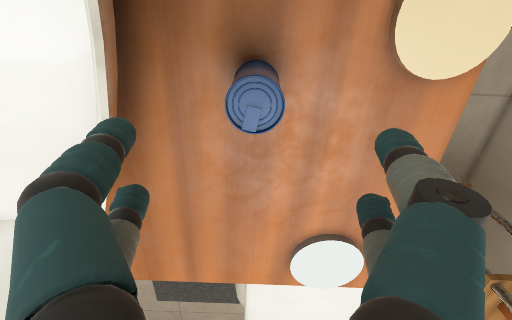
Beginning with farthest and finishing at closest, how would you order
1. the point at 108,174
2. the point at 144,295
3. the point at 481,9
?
the point at 144,295
the point at 481,9
the point at 108,174

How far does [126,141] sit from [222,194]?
0.281 m

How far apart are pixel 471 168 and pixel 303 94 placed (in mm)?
1491

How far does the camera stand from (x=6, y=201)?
1.205ft

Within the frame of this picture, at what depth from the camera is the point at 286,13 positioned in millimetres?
263

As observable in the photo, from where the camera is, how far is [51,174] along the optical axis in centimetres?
7.1

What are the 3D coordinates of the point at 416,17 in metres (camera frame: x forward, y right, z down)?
(0.251, 0.158, -0.141)

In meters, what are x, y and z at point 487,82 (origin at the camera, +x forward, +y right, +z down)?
(1.117, 1.015, -0.340)

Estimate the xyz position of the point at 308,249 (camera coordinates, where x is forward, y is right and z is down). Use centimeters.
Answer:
(41.6, 8.6, 14.6)

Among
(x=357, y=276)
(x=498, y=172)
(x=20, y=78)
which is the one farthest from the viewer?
(x=498, y=172)

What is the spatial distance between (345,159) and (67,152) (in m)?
0.321

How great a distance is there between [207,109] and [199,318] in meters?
2.254

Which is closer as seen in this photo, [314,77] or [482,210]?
[482,210]

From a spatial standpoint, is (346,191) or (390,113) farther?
(346,191)

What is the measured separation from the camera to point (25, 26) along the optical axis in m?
0.263

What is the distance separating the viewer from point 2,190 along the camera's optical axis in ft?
1.188

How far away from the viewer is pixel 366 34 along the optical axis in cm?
27.2

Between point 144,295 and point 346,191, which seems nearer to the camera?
point 346,191

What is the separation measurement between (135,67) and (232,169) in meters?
0.172

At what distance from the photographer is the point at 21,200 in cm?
6.5

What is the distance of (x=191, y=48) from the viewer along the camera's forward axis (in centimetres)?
28.2

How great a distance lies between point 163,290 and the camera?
1853 millimetres

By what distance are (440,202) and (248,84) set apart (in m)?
0.179
